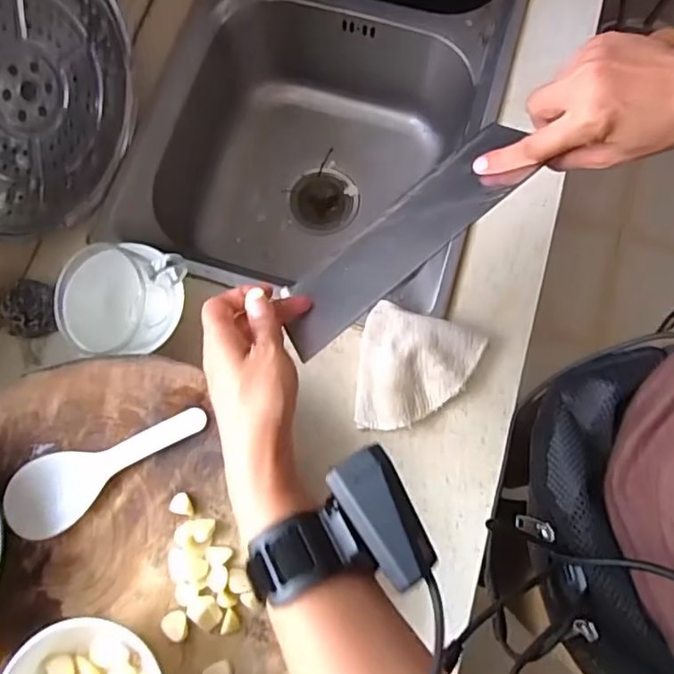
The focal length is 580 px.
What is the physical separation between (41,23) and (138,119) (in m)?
0.157

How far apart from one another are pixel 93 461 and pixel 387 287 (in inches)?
11.57

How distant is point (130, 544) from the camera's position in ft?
1.605

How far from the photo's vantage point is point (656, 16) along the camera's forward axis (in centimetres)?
138.0

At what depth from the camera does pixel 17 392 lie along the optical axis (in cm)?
51.7

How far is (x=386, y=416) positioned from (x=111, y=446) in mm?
253

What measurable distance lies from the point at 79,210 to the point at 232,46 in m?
0.331

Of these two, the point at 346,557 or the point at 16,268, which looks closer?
the point at 346,557

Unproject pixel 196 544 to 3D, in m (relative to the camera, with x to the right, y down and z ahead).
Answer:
(-0.113, 0.165, 0.480)

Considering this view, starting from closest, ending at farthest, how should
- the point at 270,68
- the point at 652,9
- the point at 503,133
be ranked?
the point at 503,133 → the point at 270,68 → the point at 652,9

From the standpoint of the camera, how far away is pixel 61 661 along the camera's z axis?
1.460ft

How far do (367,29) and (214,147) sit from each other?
11.27 inches

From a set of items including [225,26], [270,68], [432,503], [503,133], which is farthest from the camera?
[270,68]

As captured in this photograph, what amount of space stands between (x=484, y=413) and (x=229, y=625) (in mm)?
306

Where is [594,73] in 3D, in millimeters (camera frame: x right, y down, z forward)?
(152, -157, 331)

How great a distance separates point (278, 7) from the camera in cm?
74.3

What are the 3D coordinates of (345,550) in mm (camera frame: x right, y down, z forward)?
(4, 109, 308)

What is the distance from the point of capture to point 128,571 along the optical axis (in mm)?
486

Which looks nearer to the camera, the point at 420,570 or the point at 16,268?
the point at 420,570

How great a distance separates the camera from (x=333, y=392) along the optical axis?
597 mm

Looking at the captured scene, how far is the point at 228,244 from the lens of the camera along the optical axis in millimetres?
858

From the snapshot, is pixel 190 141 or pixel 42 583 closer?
pixel 42 583

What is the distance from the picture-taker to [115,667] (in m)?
0.450
